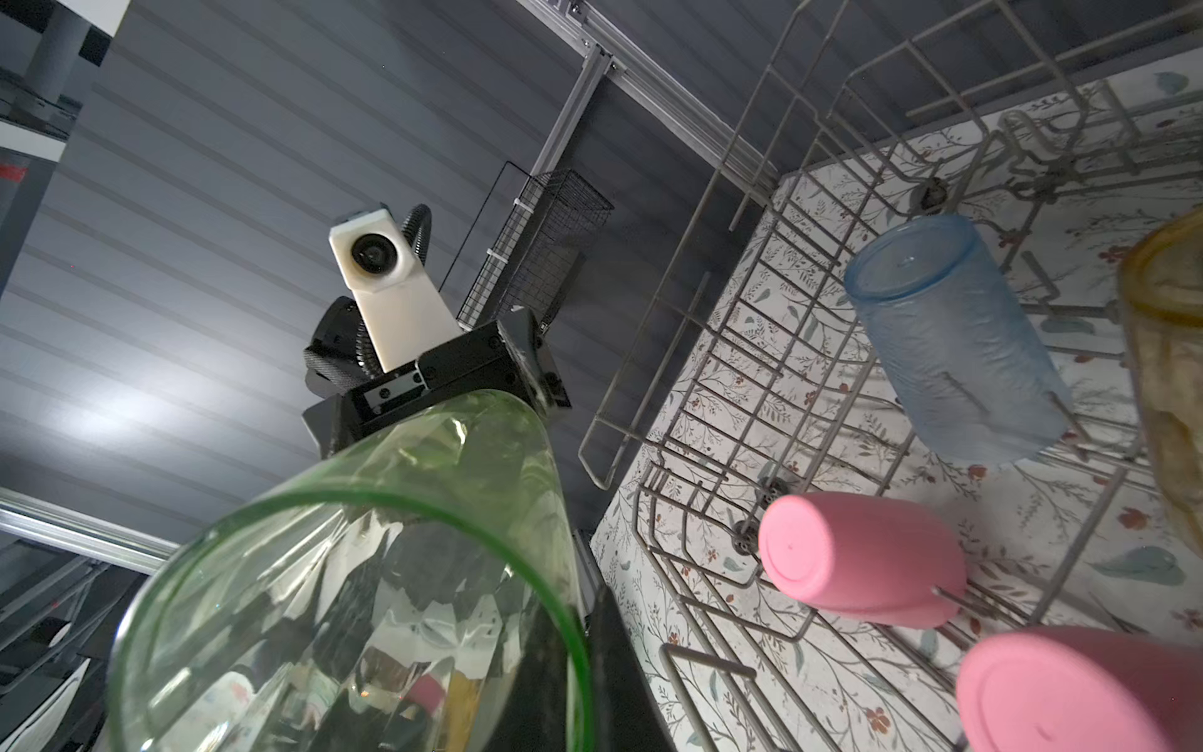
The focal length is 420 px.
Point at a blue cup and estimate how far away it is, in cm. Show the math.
Position in the image: (962, 356)
Edges: (889, 230), (1019, 458)
Size in pixels = sqrt((1019 - 889)^2 + (458 - 230)^2) = 262 px
Physical size ≈ 15.5 cm
Distance = focal length * physical size / size in pixels = 420 * 15.5 / 262 = 24.8 cm
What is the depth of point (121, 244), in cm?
59.6
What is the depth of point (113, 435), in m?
0.632
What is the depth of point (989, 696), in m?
0.166
